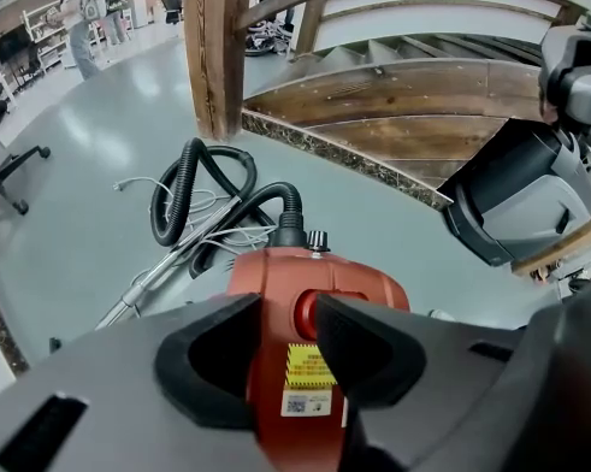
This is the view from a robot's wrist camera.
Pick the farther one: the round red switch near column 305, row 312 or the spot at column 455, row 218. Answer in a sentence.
Between the round red switch near column 305, row 312 and the spot at column 455, row 218, the object deeper in the scene is the spot at column 455, row 218.
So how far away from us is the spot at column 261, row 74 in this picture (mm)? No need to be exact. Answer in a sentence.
From the viewpoint of this photo, the spot at column 261, row 74 is 1070 mm away.
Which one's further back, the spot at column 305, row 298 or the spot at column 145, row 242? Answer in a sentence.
Of the spot at column 305, row 298 and the spot at column 145, row 242, the more distant from the viewpoint is the spot at column 145, row 242.
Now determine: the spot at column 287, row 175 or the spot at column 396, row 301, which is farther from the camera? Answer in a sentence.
Of the spot at column 287, row 175 and the spot at column 396, row 301, the camera is farther from the spot at column 287, row 175.
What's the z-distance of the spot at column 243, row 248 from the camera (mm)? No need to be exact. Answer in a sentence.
The scene depth at the spot at column 243, row 248 is 543 mm.
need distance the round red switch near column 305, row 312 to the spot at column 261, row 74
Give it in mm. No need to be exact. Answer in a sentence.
Measured point to point, the round red switch near column 305, row 312 and the spot at column 261, row 74 are 1644 mm apart.
